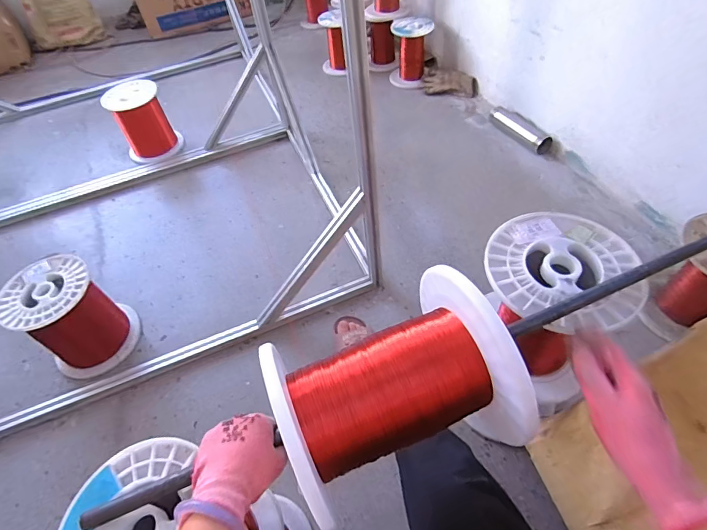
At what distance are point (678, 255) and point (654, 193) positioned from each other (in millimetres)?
641

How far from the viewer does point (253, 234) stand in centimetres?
126.0

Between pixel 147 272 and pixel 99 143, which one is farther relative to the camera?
pixel 99 143

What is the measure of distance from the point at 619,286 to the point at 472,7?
132.4 centimetres

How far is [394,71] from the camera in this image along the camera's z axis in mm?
1729

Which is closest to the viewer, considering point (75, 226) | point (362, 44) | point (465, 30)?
point (362, 44)

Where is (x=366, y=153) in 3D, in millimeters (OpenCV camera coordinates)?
(23, -216, 785)

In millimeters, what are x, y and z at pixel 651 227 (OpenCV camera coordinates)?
(777, -101, 1091)

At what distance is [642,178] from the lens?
3.531 feet

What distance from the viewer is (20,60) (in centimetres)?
210.3

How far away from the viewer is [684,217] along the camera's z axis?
101.1cm

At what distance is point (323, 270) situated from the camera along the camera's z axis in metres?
1.155

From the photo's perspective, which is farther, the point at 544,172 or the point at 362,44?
the point at 544,172

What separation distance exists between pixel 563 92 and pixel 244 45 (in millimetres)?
1399

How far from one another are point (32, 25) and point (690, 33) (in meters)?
2.827

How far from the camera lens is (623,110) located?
3.516 feet

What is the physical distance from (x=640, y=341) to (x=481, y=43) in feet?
3.676

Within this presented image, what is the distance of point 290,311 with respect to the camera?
106.1 centimetres

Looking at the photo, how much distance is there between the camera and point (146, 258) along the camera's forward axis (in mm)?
1238

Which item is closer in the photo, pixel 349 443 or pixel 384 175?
pixel 349 443

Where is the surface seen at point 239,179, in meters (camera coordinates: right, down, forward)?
(-0.400, -0.300, 1.426)

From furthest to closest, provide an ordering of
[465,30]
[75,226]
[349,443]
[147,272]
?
[465,30], [75,226], [147,272], [349,443]

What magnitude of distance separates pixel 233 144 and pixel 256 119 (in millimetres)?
168
